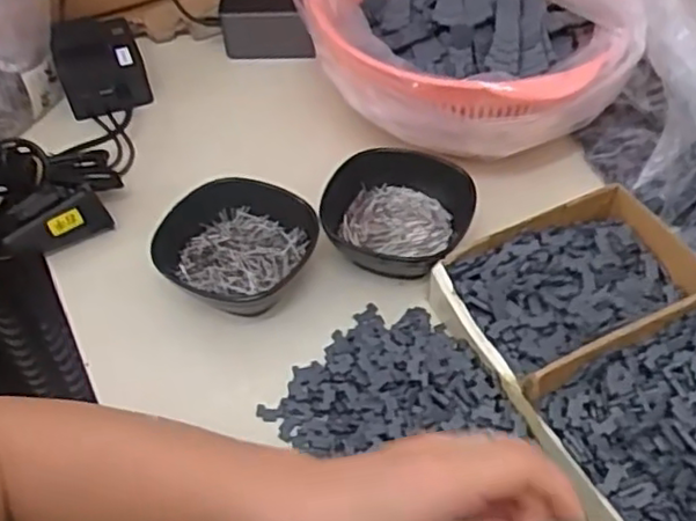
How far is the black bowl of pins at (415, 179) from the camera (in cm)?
55.5
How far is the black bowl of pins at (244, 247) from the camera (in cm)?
53.8
